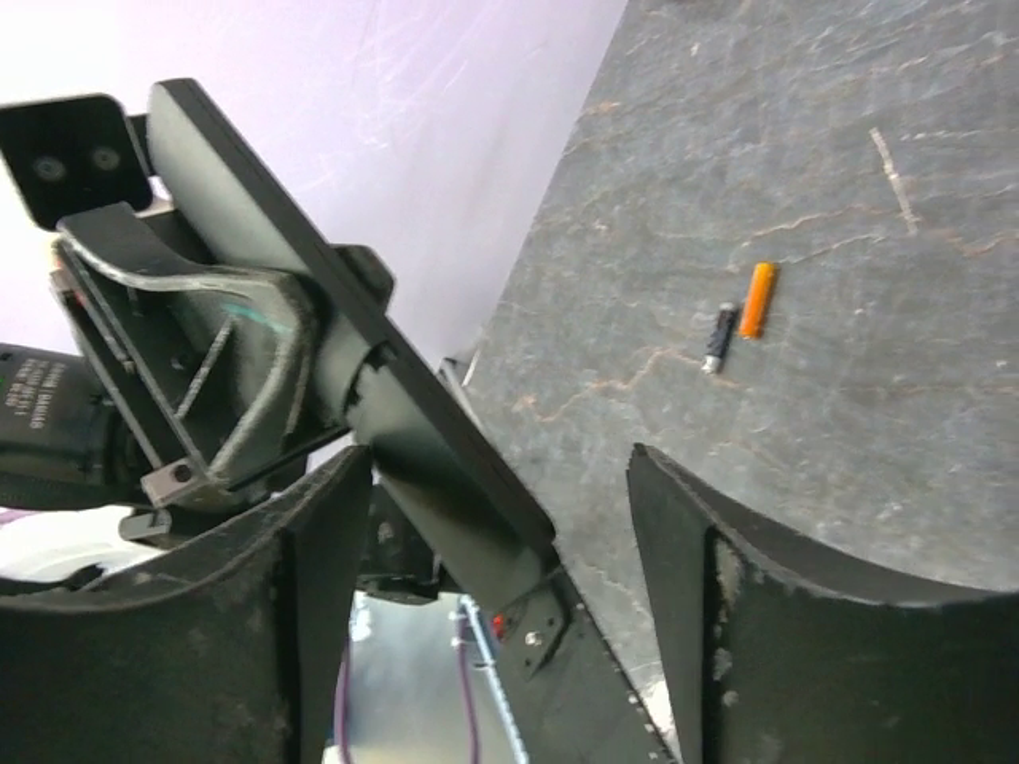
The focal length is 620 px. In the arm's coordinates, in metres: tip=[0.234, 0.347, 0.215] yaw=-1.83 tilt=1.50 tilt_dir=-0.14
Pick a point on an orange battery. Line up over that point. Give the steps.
Orange battery: at (755, 309)
Where the gripper would land: (497, 459)
Offset right in the picture ≈ -0.045 m (measured in the arm's xy plane; from this camera angle, the point appears right of the landing spot)
Offset up in the picture ≈ 0.155 m
Picture right, in the arm's axes = (cos(yaw), sin(yaw)) = (cos(-1.83), sin(-1.83)) = (-0.256, -0.967)
Picture up, in the arm's axes = (-sin(yaw), cos(yaw)) = (0.967, -0.256)
Move = offset right × picture right + offset up × picture up = -0.045 × (-0.256, -0.967) + 0.155 × (0.967, -0.256) = (0.161, 0.004) m
New position = tip + move = (0.234, 0.347) + (0.161, 0.004) = (0.395, 0.351) m
Distance to move = √(0.161² + 0.004²) = 0.161 m
Lined up already (within 0.02 m)? 0.161 ≥ 0.02, so no
